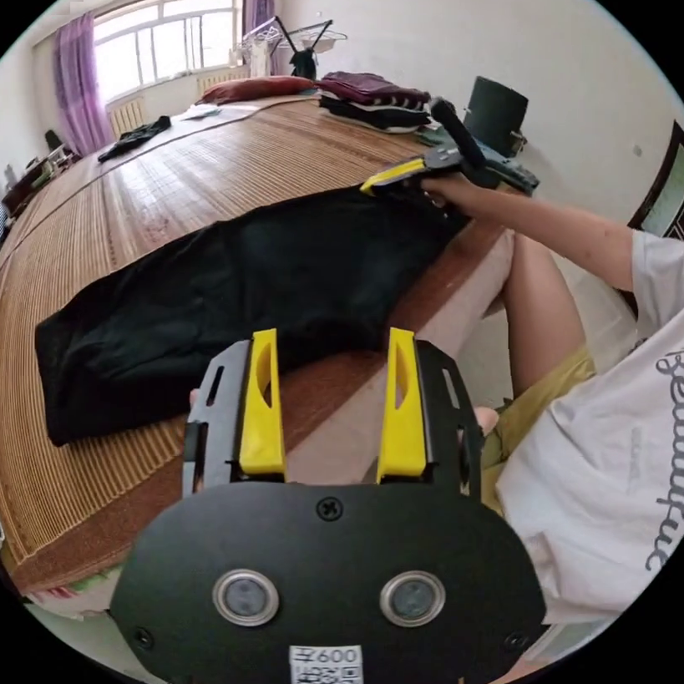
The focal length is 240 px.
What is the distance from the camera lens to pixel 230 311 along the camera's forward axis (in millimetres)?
351

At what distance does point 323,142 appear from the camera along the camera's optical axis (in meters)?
0.749

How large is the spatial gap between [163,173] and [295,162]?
52.4 cm

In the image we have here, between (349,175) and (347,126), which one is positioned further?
(347,126)

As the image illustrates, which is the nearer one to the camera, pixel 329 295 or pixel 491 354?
pixel 329 295

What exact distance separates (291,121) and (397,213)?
940 mm

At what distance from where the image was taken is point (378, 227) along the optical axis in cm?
50.2

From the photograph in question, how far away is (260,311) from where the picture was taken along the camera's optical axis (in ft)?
1.175

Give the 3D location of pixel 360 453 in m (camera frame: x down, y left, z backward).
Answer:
(0.177, -0.031, -0.355)

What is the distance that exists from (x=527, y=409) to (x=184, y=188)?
119.5 cm

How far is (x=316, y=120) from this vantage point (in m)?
0.865

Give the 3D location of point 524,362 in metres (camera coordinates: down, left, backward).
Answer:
(0.069, -0.547, -0.592)

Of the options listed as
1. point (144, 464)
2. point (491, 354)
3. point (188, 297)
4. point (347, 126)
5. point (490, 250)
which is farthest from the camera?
point (491, 354)

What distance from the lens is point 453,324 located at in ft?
1.555

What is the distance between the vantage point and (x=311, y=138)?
764 millimetres

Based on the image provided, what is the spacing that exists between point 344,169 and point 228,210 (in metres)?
0.405

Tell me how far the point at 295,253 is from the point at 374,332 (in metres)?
0.221

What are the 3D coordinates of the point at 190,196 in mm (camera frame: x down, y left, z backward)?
(-422, 442, -521)

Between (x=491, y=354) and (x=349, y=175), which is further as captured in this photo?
(x=491, y=354)

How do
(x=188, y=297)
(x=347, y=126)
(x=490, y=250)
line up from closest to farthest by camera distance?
(x=188, y=297) → (x=490, y=250) → (x=347, y=126)

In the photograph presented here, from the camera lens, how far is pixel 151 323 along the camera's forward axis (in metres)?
0.318

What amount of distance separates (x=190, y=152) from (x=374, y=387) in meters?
1.153

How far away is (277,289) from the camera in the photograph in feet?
1.254
